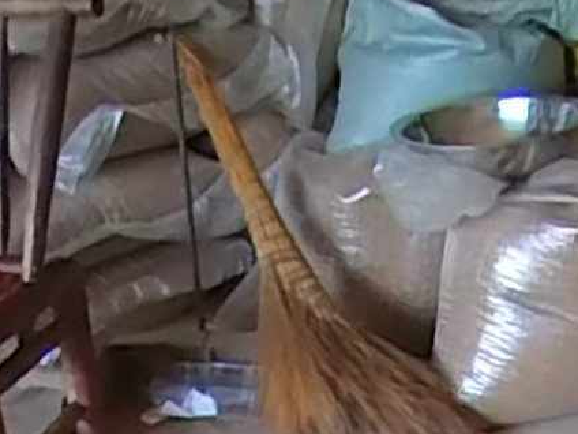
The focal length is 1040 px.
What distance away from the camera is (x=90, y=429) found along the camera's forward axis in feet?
4.758

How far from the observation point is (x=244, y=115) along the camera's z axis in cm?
181.6

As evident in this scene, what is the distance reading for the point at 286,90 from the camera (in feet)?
5.798

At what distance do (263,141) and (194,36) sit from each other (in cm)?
22.0

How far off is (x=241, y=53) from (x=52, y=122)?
0.505 meters

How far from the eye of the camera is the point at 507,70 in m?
1.692

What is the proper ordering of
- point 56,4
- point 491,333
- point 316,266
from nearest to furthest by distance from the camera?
point 56,4 < point 491,333 < point 316,266

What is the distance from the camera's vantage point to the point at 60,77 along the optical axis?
1291mm

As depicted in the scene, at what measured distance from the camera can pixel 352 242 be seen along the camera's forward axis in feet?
5.259

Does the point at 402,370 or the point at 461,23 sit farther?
the point at 461,23

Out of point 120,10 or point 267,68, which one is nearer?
point 120,10

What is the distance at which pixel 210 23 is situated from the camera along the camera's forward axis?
5.575 feet

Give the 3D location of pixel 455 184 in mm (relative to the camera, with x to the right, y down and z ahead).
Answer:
(227, -43, 1419)

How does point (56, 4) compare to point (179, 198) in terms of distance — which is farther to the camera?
point (179, 198)

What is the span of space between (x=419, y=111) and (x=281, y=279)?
0.422 meters

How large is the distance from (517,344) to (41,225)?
65.7 centimetres

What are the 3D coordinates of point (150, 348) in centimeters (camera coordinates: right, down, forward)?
(-21.5, 20.4, 161.5)

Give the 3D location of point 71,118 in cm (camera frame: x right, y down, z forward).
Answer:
(-34.0, -15.4, 164.2)

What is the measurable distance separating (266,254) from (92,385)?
0.314 meters

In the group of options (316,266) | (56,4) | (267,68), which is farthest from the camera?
(267,68)

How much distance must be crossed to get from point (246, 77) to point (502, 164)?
0.501m

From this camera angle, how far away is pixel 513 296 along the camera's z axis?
1.407 m

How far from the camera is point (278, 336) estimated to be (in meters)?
1.452
